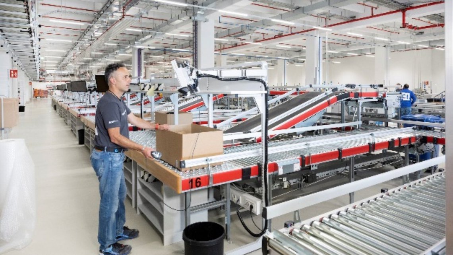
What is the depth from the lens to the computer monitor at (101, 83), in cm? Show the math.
Edges: (100, 74), (103, 92)
Real size across the view ≈ 29.0 cm
Size in pixels = sqrt((103 - 100)^2 + (92 - 74)^2) = 18 px
Focal length ≈ 320 px
Depth = focal length * real size / size in pixels = 320 * 29.0 / 18 = 515.6 cm
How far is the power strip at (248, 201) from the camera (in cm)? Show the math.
Edges: (230, 192), (262, 209)
Real size across the view ≈ 30.6 cm
Size in pixels = sqrt((262 - 230)^2 + (209 - 192)^2) = 36 px
Depth = focal length * real size / size in pixels = 320 * 30.6 / 36 = 272.0 cm
